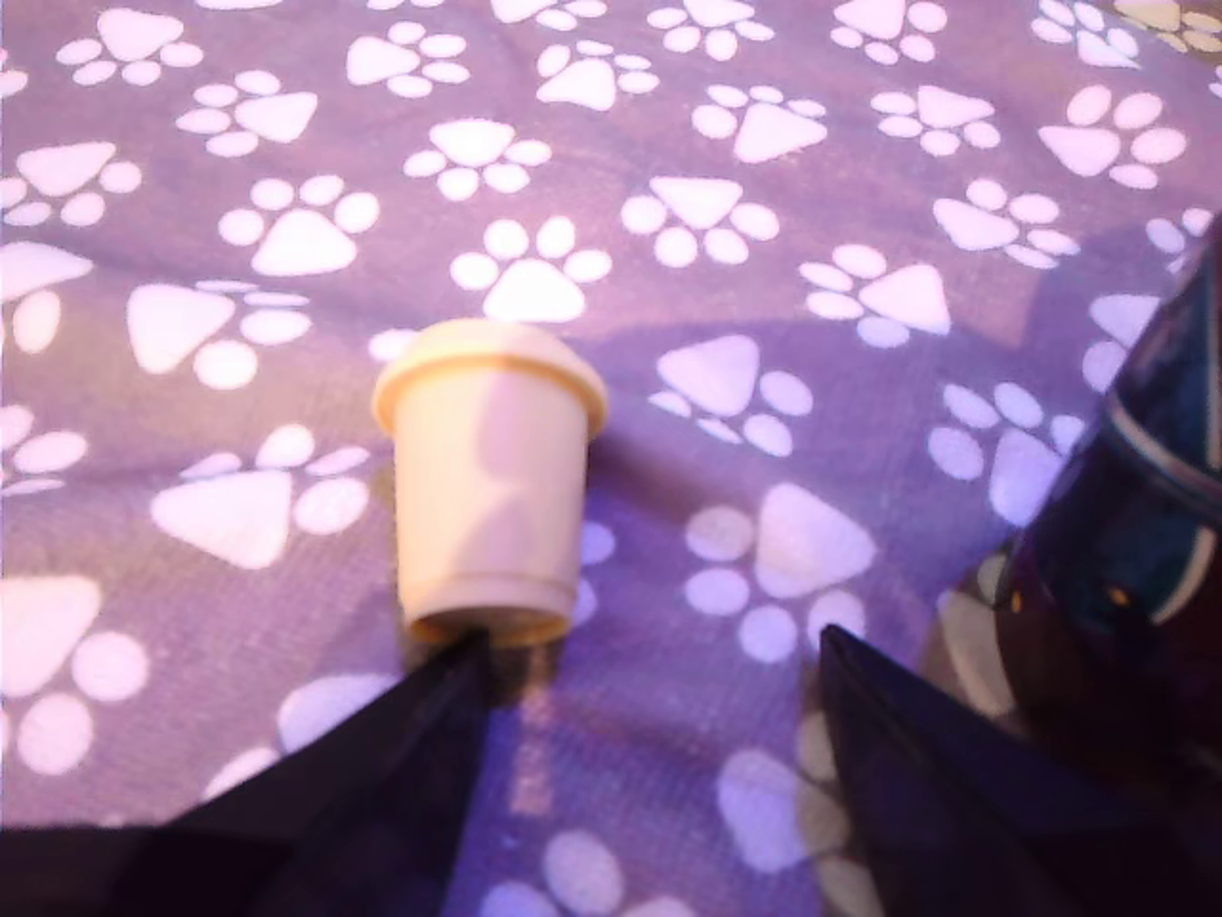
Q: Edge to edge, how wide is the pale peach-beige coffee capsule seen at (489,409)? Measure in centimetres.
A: 2.7 centimetres
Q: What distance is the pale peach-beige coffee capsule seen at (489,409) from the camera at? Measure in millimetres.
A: 124 millimetres
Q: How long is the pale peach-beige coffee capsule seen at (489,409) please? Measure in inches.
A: 1.8 inches
